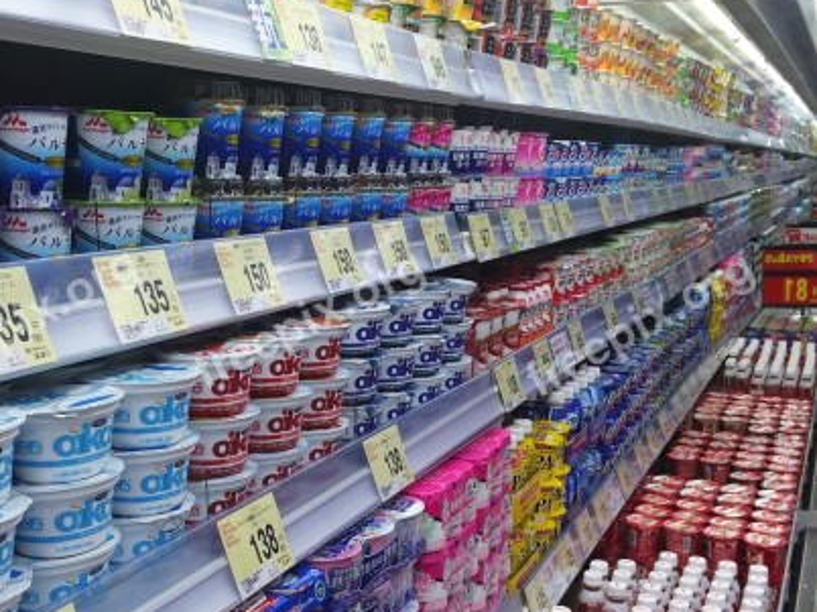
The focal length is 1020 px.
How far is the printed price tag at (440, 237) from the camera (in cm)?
176.1
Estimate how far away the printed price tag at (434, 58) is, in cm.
158.4
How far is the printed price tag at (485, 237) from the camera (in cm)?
197.2
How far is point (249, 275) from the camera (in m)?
1.204
